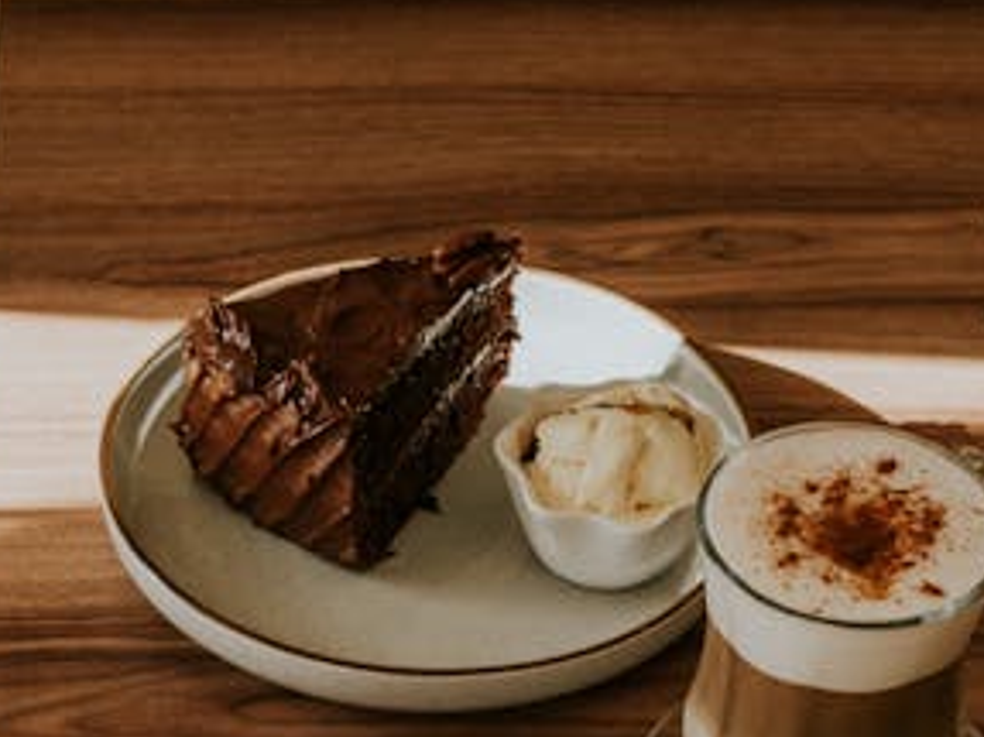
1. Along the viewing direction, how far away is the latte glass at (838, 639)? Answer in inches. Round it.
About 55 inches.
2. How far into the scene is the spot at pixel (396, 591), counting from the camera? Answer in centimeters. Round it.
Roughly 154 centimeters from the viewpoint.
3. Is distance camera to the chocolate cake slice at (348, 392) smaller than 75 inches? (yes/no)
yes
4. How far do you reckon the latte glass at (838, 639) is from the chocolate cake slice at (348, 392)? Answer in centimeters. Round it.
About 21 centimeters apart.
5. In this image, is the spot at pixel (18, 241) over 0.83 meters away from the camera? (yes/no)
yes
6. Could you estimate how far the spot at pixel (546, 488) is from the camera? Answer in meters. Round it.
I'd estimate 1.52 meters.
